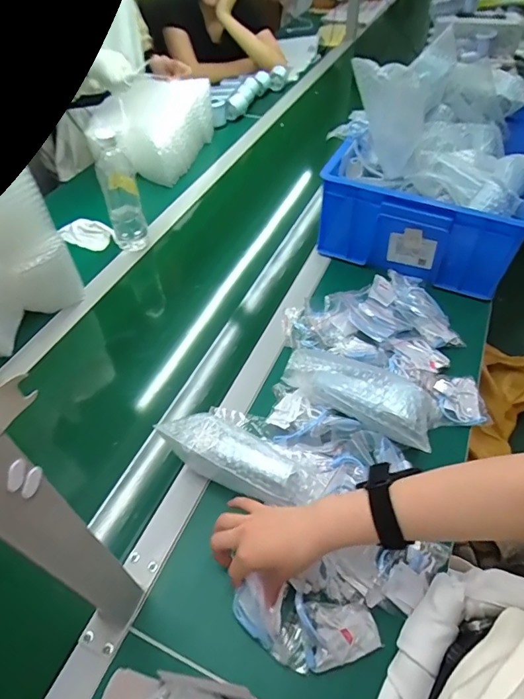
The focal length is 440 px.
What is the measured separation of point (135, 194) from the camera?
829 millimetres

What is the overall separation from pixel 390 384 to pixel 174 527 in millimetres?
324

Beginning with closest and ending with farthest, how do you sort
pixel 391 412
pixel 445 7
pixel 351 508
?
pixel 351 508, pixel 391 412, pixel 445 7

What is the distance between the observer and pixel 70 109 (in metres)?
1.068

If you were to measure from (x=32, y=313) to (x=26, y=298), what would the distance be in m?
0.035

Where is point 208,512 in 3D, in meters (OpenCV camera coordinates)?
(-0.067, 0.203, 0.555)

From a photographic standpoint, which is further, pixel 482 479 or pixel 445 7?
pixel 445 7

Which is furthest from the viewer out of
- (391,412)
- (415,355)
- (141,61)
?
(141,61)

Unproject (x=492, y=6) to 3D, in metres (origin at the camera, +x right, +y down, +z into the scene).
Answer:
(0.737, -1.095, 1.418)

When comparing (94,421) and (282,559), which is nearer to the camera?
(282,559)

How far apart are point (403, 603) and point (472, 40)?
4.759 ft

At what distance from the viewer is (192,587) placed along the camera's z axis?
525 millimetres

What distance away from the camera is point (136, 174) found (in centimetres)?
103.7

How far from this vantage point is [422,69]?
2.762 ft

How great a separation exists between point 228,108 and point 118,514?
3.666 feet

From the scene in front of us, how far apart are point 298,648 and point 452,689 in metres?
0.162

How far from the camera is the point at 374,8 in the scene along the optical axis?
176.5cm

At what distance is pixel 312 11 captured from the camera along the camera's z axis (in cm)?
190.9

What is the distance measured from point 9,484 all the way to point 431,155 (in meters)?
0.813

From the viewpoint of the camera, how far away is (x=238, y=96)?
122.5 centimetres

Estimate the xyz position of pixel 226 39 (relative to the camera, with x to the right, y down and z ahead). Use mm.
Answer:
(-109, -957, 1368)

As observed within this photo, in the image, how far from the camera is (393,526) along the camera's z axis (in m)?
0.397

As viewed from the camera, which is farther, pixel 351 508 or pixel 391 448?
pixel 391 448
